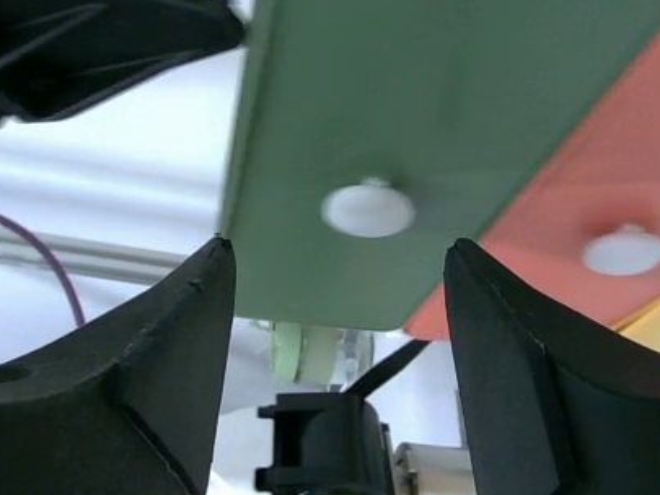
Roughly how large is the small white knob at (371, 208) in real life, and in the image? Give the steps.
Actual size ≈ 2.3 cm
Edges: (321, 208), (414, 208)
Apparent size = 414 - 321 = 93 px
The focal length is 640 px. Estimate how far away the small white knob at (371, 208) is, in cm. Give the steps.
Distance = focal length · actual size / apparent size = 640 · 2.3 / 93 = 15.8 cm
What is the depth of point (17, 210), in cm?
78.6
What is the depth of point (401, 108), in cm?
13.6
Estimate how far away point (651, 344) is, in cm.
23.4
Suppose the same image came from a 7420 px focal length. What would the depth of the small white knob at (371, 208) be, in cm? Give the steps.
Distance = focal length · actual size / apparent size = 7420 · 2.3 / 93 = 183.5 cm
